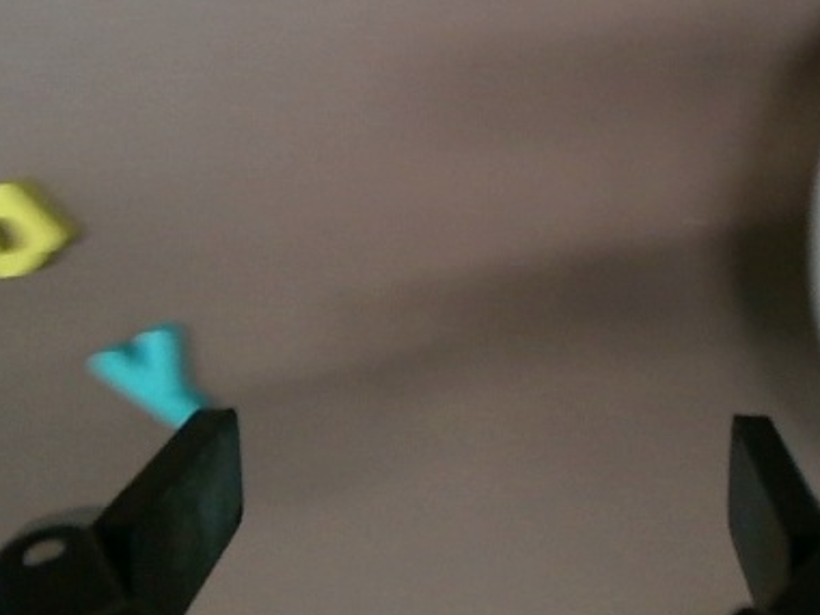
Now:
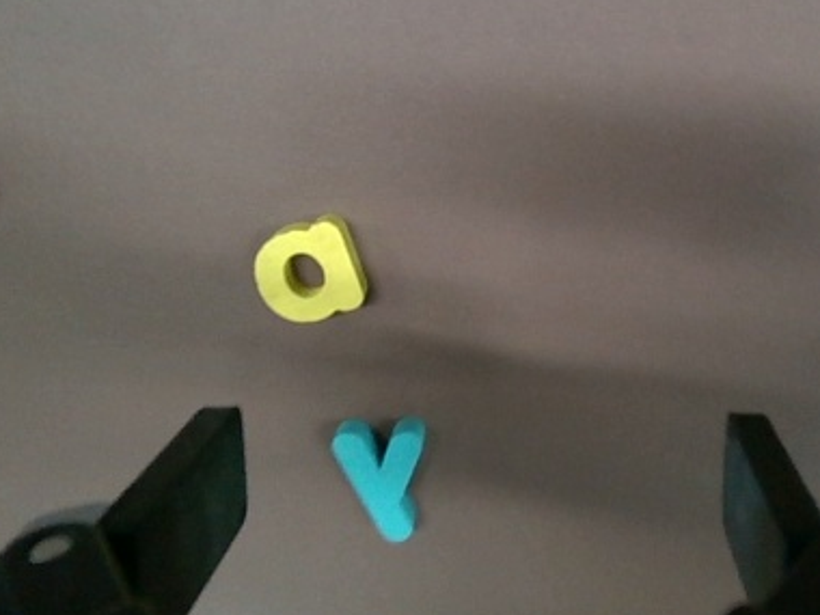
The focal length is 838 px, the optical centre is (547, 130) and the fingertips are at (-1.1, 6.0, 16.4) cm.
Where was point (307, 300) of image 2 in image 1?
[15, 254]
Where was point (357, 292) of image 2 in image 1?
[62, 235]
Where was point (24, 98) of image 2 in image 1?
out of view
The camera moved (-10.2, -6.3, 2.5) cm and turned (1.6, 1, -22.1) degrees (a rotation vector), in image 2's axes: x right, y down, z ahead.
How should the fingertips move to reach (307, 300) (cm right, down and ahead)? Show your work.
Same point in image 1: (15, 254)
Lens distortion: small
Corrected for the turn = (15, 254) rotated by (-1.6, -1, 22.1) degrees = (-18, 64)
Shift in x = -18 - 307 = -325 px
Pixels from centre = -18 - 547 = -565 px
Depth = (focal length × move right - pixels from centre × move ahead) / shift = (838 × (-10.2) - (-565) × 2.5) / (-325) = (-8547.6 - (-1412.5)) / (-325) = -7135.1 / (-325) = 22.0 cm
Right of the camera = (x - centre x) × depth / focal length = (307 - 547) × 22.0 / 838 = -6.3 cm
Down from the camera = (y - centre y) × depth / focal length = (300 - 130) × 22.0 / 838 = 4.5 cm
From the fingertips = (right, down, depth) - fingertips = (-6.3, 4.5, 22.0) - (-1.1, 6.0, 16.4) = (-5.2, -1.5, 5.6) cm
Between the fingers? no
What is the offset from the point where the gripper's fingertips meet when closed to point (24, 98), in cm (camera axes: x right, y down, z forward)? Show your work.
Same point in image 1: out of view, so can't triangulate
Depth ≈ 20.9 cm
Right of the camera ≈ -13.2 cm
Down from the camera ≈ -0.8 cm
From the fingertips = (right, down, depth) - fingertips = (-13.2, -0.8, 20.9) - (-1.1, 6.0, 16.4) = (-12.1, -6.8, 4.5) cm
Between the fingers? no
